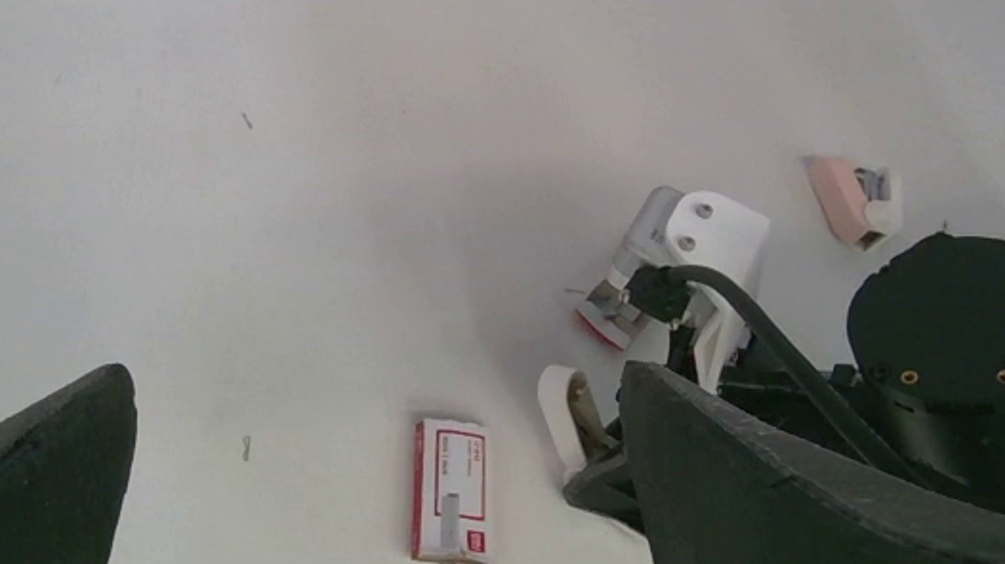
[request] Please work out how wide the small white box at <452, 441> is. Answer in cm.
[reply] Looks like 3.6 centimetres.
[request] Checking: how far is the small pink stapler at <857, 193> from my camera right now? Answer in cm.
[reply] About 53.7 centimetres.
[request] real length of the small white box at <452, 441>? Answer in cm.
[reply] It's about 6.7 centimetres long.
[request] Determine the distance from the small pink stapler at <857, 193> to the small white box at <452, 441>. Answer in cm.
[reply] Close to 33.3 centimetres.
